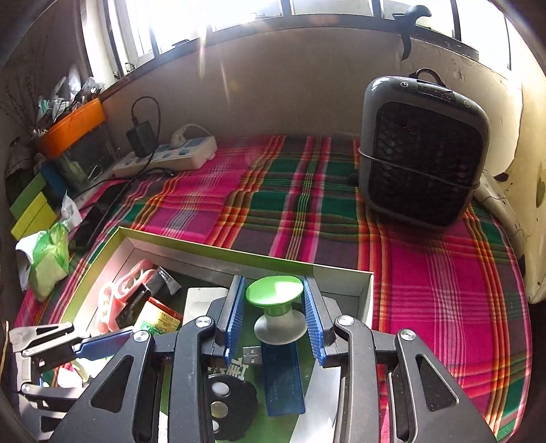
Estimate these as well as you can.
For this image, is the camera closer to the USB stick at <283, 378> or not, when compared with the white power strip at <167, 157>?
=> yes
How far does the camera sit from the green-topped knob at <275, 290>?
=> 11.1 cm
Is the spot at pixel <419, 329> or the cloth at <307, 211> the nearer one?
=> the spot at pixel <419, 329>
distance camera the spot at pixel <220, 340>
=> 7.3 cm
